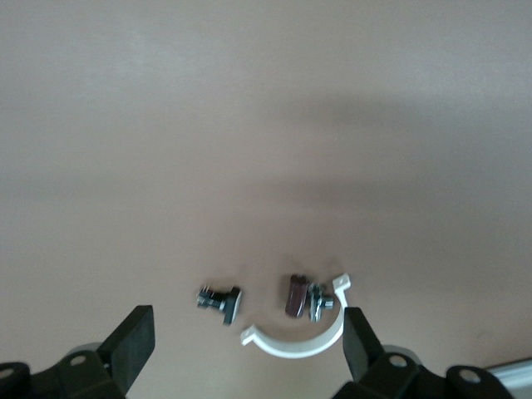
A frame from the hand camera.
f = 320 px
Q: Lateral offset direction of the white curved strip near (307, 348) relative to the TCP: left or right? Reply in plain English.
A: Measured against the claw, the white curved strip near (307, 348) lies right.
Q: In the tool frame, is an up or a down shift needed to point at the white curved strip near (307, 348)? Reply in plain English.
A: In the end effector's frame, pointing straight at the white curved strip near (307, 348) requires the gripper to move down.
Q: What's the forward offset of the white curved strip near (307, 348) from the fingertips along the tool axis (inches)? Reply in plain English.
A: The white curved strip near (307, 348) lies ahead of the gripper tips, along the gripper axis, by 13.6 inches.
